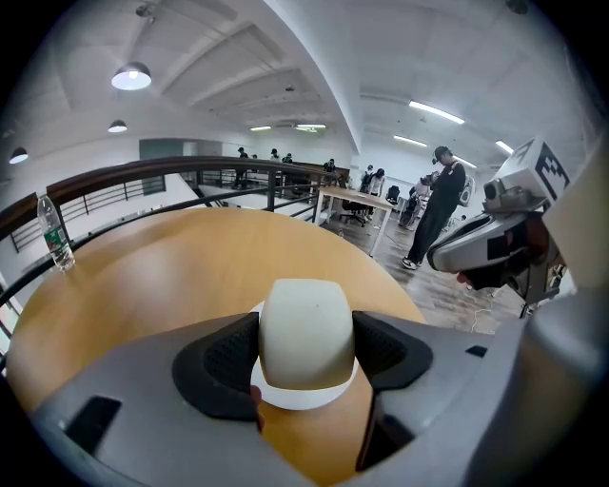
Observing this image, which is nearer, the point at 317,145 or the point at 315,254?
the point at 315,254

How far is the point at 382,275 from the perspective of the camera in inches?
12.55

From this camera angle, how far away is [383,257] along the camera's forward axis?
205.2 centimetres

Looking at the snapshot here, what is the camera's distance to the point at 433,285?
5.046 feet

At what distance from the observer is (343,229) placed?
9.114ft

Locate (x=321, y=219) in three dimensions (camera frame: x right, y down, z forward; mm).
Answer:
(316, -472, 2818)

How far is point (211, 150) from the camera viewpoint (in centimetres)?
502.8

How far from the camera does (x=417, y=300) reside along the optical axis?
1306 mm

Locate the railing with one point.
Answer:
(144, 171)

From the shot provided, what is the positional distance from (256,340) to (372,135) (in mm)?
6908

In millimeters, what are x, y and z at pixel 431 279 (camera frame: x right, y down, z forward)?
(1844, 531, 1670)

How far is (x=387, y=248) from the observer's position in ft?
7.674

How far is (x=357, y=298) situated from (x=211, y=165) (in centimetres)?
87.4

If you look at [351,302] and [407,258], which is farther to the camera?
[407,258]

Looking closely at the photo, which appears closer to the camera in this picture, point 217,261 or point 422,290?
point 217,261

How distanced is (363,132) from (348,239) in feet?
17.194

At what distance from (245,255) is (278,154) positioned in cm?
680.6

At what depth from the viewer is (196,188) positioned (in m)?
5.062
